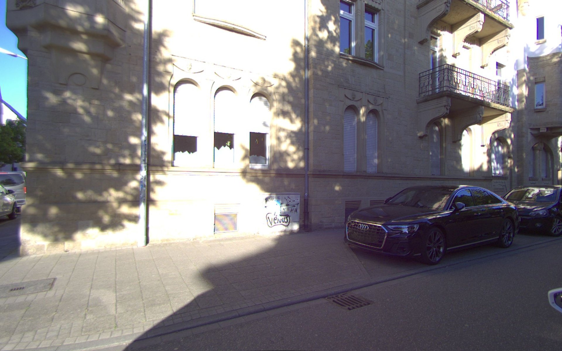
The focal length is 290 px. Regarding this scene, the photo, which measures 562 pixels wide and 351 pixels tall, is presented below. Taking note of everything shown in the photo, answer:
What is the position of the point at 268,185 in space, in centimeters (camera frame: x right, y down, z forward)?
(-40, 21, 815)

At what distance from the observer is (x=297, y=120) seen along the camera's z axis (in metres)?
8.64

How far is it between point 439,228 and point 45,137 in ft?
26.3

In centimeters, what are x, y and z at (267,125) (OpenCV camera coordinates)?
(-46, -147, 841)

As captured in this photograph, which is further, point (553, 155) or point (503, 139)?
point (553, 155)

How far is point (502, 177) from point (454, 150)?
205 inches

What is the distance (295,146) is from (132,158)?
4329 mm

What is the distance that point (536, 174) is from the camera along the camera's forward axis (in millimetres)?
16861

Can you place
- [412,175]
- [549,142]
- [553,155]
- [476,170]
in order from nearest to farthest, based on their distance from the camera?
[412,175]
[476,170]
[549,142]
[553,155]

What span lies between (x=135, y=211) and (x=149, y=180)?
0.71 m

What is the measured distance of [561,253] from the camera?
642 cm

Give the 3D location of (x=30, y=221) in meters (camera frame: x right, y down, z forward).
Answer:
(-4.83, 0.81, 5.50)

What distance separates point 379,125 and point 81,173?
875 cm

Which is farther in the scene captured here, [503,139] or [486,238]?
[503,139]

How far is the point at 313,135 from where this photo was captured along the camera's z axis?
8.55 meters

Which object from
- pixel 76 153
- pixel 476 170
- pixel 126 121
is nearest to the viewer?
pixel 76 153

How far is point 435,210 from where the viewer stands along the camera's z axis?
5942 mm

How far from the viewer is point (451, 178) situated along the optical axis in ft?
40.0

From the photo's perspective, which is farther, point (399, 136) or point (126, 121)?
point (399, 136)

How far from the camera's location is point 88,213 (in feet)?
19.4

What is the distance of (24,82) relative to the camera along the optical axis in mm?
5510

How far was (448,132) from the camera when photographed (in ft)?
39.9

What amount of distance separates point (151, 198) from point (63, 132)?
83.2 inches
